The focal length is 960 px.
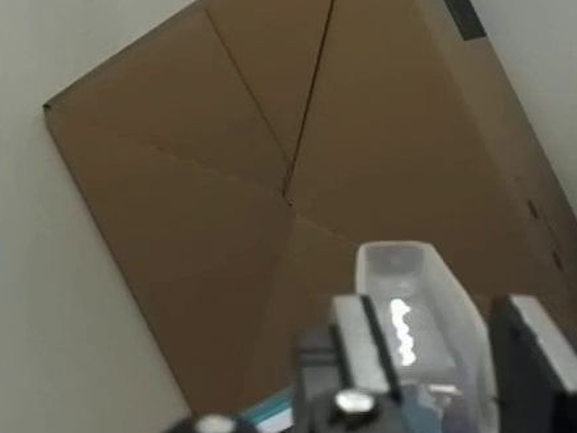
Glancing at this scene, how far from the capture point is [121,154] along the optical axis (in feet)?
4.251

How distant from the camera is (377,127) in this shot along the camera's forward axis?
1136 mm

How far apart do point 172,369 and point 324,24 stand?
0.527m

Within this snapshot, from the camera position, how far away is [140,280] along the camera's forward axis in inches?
52.43

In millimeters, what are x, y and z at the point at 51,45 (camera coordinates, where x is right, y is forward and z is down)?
(-352, 1425, -254)

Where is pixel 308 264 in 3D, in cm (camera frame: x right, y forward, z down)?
(2.5, 121.7, 6.1)

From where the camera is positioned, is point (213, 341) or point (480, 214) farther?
point (213, 341)

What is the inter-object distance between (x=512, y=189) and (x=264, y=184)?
1.009 ft

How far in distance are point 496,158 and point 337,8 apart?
0.248m

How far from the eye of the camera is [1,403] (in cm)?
104.9

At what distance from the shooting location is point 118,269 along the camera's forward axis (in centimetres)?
134.7

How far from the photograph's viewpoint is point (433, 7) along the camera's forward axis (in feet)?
3.746

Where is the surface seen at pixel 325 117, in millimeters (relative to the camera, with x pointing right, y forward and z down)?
(44, 1157, -118)

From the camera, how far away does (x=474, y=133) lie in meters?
1.094

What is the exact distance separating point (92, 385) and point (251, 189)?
1.042 ft

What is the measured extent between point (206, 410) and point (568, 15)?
71.7 centimetres

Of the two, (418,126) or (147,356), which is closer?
(418,126)

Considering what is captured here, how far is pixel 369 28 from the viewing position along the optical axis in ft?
3.625

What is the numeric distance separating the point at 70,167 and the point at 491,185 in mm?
581

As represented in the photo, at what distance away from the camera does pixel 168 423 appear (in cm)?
130.2
